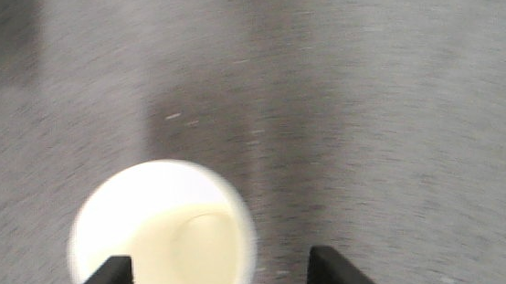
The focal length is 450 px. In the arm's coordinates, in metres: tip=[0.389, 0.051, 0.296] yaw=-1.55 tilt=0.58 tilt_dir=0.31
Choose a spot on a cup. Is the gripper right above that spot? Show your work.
Cup: pixel (170, 214)
Going straight down, the gripper lands at: (267, 259)
Gap right in the picture ≈ -0.065 m
Gap up in the picture ≈ 0.031 m
Picture right, in the arm's axes = (cos(yaw), sin(yaw)) = (cos(-1.55), sin(-1.55)) = (0.021, -1.000)
Picture up, in the arm's axes = (-sin(yaw), cos(yaw)) = (1.000, 0.021)
Move = gap right · picture right + gap up · picture up = -0.065 · (0.021, -1.000) + 0.031 · (1.000, 0.021) = (0.030, 0.066) m
Target = tip + move = (0.389, 0.051) + (0.030, 0.066) = (0.419, 0.117) m
Distance to move = √(0.030² + 0.066²) = 0.072 m
Lined up (within 0.02 m)? 0.072 ≥ 0.02, so no
